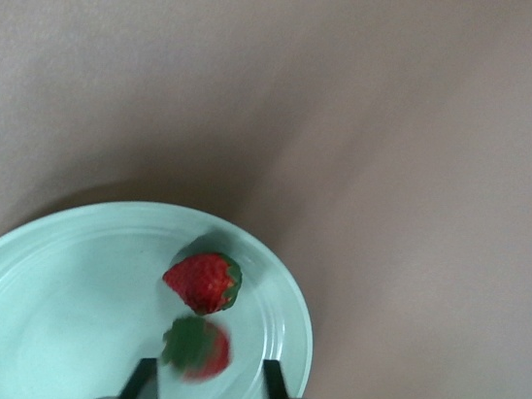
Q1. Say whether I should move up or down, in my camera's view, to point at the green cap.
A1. up

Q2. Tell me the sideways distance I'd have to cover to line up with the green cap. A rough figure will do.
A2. right 1 centimetre

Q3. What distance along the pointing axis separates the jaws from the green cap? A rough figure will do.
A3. 2 centimetres

